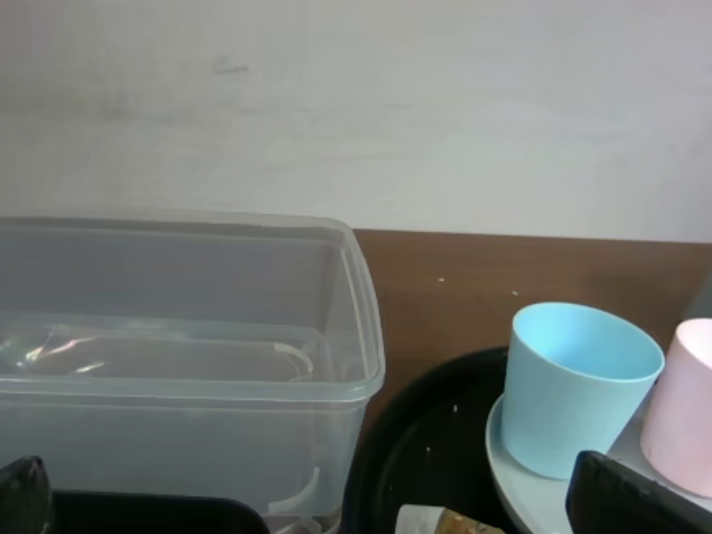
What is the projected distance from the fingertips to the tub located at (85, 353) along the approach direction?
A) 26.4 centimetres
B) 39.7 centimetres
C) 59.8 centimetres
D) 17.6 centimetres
A
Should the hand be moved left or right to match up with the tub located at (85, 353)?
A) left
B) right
A
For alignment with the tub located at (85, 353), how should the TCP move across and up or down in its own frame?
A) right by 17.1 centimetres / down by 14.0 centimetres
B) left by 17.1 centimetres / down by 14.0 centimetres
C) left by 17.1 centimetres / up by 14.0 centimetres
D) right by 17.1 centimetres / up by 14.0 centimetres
B
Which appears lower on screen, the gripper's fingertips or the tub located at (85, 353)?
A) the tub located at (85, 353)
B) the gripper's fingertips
B
